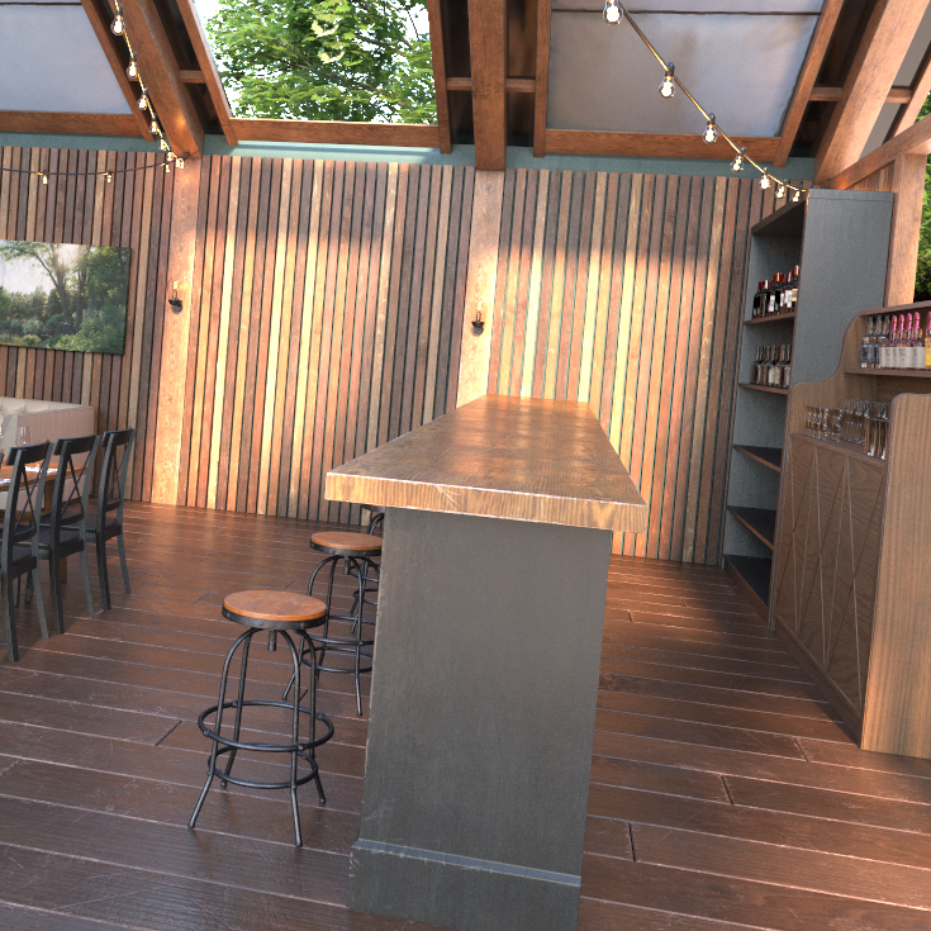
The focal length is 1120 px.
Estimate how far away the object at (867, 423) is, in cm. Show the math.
Edge pixels: (865, 401), (867, 449)
Real size ≈ 27.8 cm
Apparent size = √((867 − 865)² + (449 − 401)²) = 48 px
Depth = focal length × real size / apparent size = 1120 × 27.8 / 48 = 648.7 cm
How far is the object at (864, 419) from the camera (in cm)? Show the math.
Edge pixels: (864, 401), (864, 443)
Real size ≈ 25.5 cm
Apparent size = 443 − 401 = 42 px
Depth = focal length × real size / apparent size = 1120 × 25.5 / 42 = 680.0 cm
